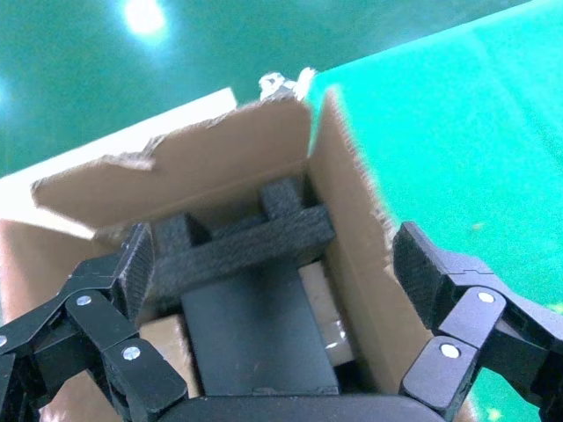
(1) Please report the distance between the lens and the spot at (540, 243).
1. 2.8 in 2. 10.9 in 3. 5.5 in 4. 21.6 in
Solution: 4
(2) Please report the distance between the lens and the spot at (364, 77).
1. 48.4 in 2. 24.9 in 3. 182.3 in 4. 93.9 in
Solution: 2
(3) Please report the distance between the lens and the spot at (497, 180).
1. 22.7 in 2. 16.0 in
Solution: 1
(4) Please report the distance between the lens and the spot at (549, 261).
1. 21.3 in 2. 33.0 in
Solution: 1
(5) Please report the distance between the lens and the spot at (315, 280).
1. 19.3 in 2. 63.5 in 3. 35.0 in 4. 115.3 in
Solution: 1
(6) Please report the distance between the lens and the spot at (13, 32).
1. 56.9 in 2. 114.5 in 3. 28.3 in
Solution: 3
